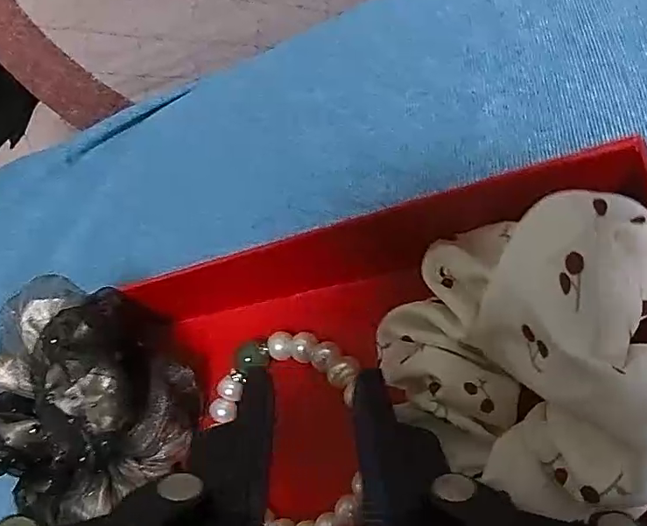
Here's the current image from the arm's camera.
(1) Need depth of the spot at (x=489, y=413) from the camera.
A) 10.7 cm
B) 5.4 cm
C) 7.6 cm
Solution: A
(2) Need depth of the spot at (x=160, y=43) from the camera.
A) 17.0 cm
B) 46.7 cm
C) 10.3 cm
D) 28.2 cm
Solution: D
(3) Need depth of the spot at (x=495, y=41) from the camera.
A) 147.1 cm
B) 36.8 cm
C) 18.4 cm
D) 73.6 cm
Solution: C
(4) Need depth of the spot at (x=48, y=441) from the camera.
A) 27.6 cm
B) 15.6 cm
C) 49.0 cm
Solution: B
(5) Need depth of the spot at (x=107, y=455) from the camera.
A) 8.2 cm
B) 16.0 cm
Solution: B
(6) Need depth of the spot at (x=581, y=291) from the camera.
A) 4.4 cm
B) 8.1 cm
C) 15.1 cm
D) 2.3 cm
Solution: B
